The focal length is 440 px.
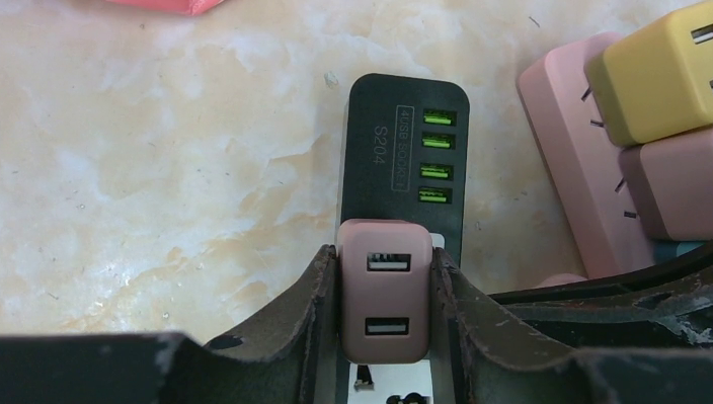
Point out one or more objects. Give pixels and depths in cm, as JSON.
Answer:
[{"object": "pink power strip", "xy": [568, 152], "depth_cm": 17.9}, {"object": "pink charger", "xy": [710, 177], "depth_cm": 13.7}, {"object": "black power strip", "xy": [406, 152], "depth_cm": 16.7}, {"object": "yellow charger", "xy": [675, 66], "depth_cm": 13.6}, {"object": "pink two-port USB plug", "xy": [386, 314], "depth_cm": 12.3}]

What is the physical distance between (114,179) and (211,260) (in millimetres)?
52

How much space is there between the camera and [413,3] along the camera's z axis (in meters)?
0.20

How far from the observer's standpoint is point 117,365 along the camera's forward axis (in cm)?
3.4

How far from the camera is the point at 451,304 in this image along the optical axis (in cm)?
9.4

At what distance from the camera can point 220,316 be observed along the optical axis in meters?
0.19

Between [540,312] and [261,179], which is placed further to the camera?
[261,179]

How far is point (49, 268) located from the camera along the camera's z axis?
18.5 cm

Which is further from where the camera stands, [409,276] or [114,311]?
[114,311]

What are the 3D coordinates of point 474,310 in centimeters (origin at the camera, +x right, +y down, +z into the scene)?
(2.5, 2.3, 8.9)

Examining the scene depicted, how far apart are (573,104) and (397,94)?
0.244 ft

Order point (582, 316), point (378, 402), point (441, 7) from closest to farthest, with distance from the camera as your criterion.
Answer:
1. point (582, 316)
2. point (378, 402)
3. point (441, 7)

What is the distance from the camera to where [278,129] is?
0.634 ft

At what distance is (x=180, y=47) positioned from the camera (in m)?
0.19

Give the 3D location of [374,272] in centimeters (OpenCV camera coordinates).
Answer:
(0.5, 2.0, 12.3)

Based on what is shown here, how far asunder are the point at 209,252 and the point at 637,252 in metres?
0.18

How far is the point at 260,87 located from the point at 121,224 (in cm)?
8.2

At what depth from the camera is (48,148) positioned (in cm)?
18.6
